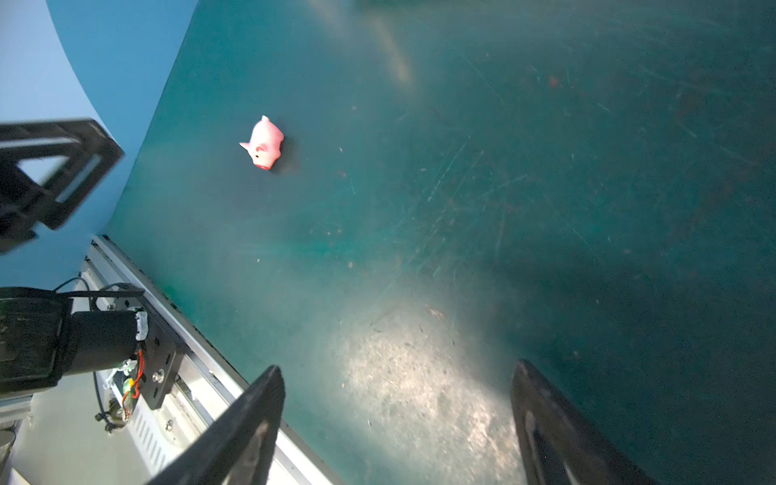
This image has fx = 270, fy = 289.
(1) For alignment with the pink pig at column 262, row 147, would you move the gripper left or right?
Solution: Left.
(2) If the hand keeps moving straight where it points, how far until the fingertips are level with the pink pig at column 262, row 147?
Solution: 23.1 cm.
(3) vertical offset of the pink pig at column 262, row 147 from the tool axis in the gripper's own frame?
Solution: 2.6 cm up.
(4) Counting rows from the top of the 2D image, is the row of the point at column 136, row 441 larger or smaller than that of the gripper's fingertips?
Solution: Larger.
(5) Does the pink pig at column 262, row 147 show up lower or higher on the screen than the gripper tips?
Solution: Higher.
